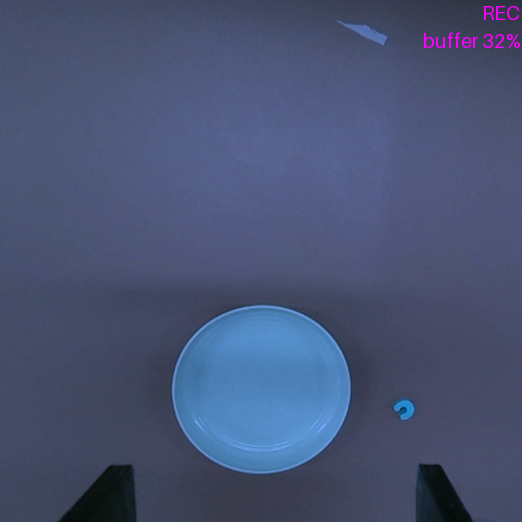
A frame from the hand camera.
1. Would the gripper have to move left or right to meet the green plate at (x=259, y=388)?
For the green plate at (x=259, y=388), it's left.
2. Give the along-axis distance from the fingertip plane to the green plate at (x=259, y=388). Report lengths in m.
0.383 metres forward.
